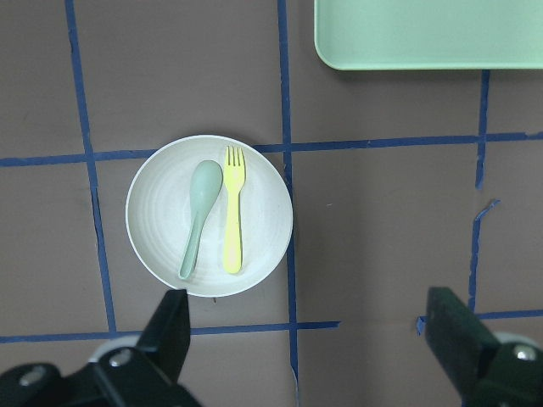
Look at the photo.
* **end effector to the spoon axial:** 12.6 inches
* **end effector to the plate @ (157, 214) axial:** 12.9 inches
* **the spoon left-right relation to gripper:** left
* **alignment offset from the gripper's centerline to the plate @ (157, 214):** left by 6.7 inches, down by 1.8 inches
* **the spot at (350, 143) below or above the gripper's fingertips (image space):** above
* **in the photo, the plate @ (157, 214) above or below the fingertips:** above
